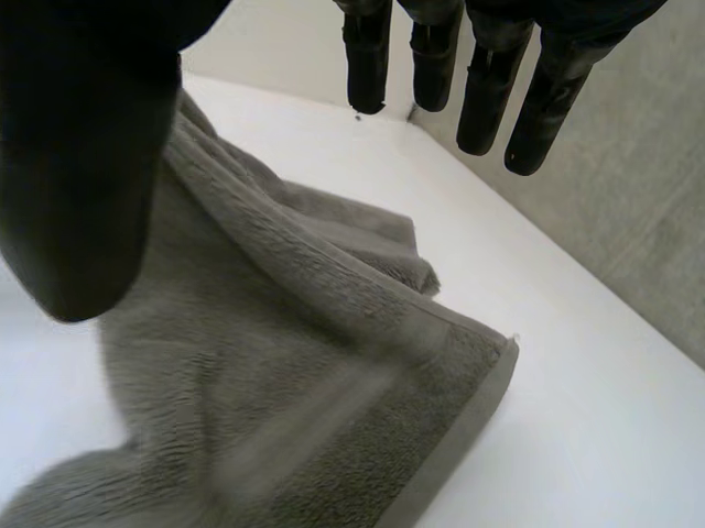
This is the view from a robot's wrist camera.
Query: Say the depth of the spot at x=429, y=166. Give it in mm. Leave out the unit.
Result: 827
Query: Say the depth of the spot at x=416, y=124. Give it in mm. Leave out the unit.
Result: 1007
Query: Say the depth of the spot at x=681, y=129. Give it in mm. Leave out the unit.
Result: 570
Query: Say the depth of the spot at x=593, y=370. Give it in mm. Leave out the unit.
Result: 489
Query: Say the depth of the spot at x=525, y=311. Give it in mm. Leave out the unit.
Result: 543
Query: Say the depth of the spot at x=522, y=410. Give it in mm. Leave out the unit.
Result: 410
